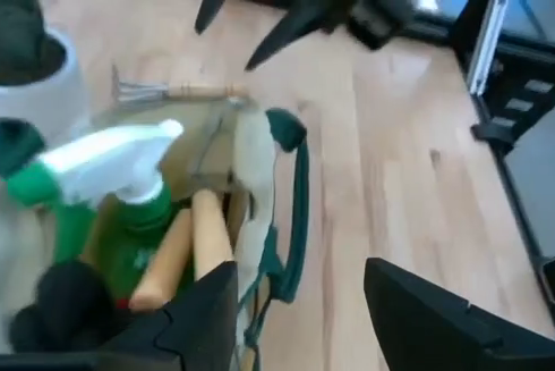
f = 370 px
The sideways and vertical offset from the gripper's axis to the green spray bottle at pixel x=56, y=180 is 9.4 cm to the left and 1.6 cm up.
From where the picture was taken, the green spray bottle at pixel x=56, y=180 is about 14.6 cm away.
